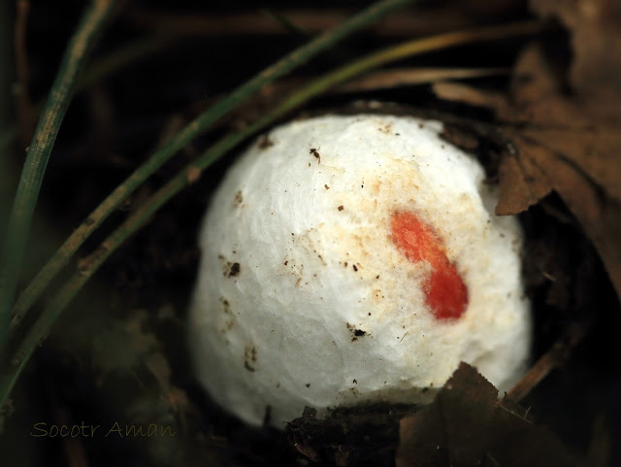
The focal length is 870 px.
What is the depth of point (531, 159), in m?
0.081
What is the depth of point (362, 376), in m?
0.073
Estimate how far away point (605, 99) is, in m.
0.087
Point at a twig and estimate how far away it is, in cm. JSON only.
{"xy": [548, 361], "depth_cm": 8.1}
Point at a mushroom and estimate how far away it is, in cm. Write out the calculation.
Pixel: (355, 272)
Endpoints: (189, 316), (518, 231)
Size in pixels = √((518 − 189)² + (316 − 231)²) = 340 px
Actual size ≈ 2.9 cm
Depth = focal length × actual size / size in pixels = 870 × 2.9 / 340 = 7.4 cm
